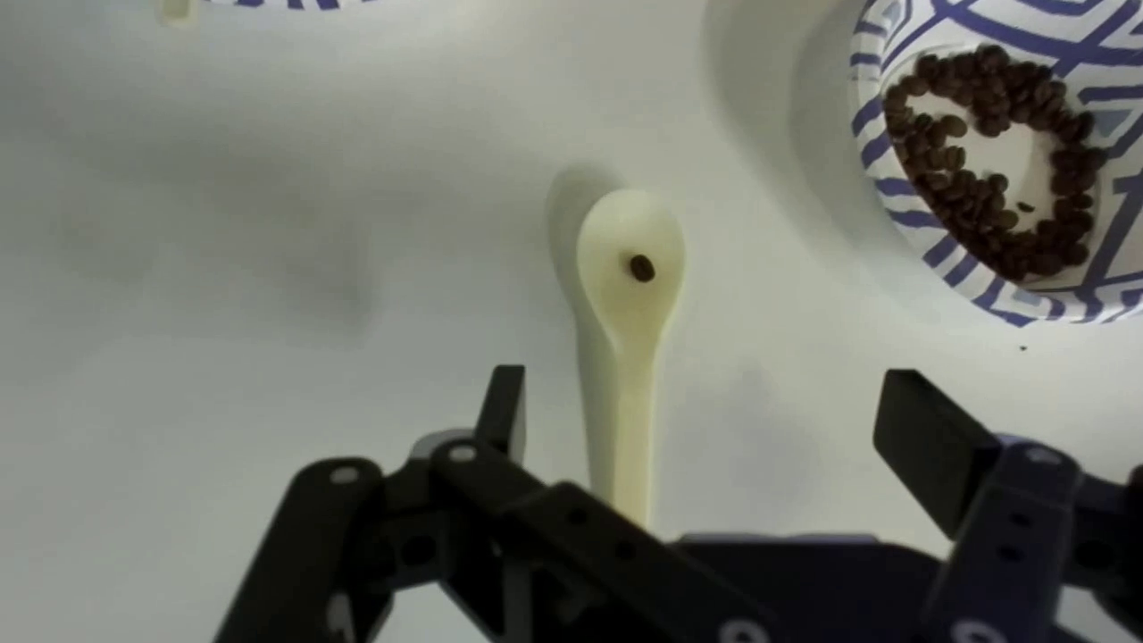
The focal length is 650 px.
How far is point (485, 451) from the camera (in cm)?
11.7
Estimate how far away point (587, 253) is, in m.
0.21
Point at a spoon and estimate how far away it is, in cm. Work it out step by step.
Position in the image: (636, 336)
Edge pixels: (605, 170), (653, 472)
Size in pixels = √((653 − 605)² + (472 − 170)²) = 306 px
Actual size ≈ 10.2 cm
Distance from the camera = focal length × actual size / size in pixels = 650 × 10.2 / 306 = 21.7 cm
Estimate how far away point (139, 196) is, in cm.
19.0
